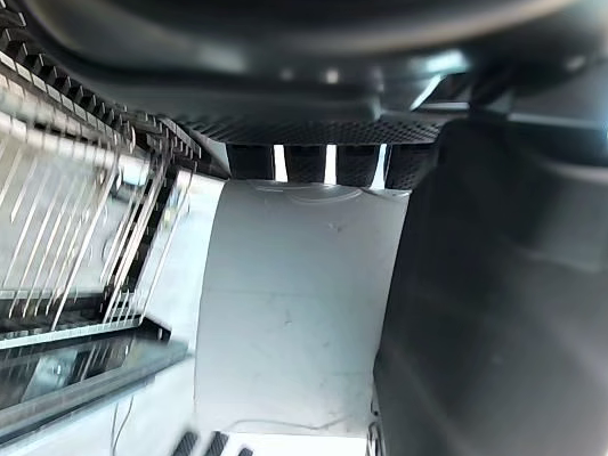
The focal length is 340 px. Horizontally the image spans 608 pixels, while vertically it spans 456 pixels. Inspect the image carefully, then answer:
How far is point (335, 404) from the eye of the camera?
0.07 meters

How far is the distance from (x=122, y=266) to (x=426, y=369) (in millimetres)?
615

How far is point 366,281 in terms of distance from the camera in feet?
0.26

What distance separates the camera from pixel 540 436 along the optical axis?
44 mm

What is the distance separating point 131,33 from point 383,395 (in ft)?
0.24

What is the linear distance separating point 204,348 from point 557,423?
0.07 meters

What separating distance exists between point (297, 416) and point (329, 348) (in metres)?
0.02

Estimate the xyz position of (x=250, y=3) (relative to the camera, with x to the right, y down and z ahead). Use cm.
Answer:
(-0.7, -2.8, 4.3)

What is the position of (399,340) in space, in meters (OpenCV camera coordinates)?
(0.019, 0.022, 0.064)

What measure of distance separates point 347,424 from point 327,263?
3.6 cm

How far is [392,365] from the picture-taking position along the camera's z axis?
66 mm

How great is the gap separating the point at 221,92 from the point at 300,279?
44mm

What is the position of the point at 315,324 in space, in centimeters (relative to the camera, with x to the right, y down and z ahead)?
(0.3, 2.2, 7.8)

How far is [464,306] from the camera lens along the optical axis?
0.05m

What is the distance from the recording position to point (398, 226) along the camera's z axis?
0.08 meters

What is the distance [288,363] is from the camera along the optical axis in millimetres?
77

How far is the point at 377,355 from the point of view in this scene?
7.5 cm

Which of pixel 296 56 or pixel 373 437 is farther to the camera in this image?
pixel 373 437

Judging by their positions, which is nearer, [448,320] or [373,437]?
[448,320]

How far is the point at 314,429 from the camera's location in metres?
0.07

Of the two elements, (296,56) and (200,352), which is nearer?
(296,56)
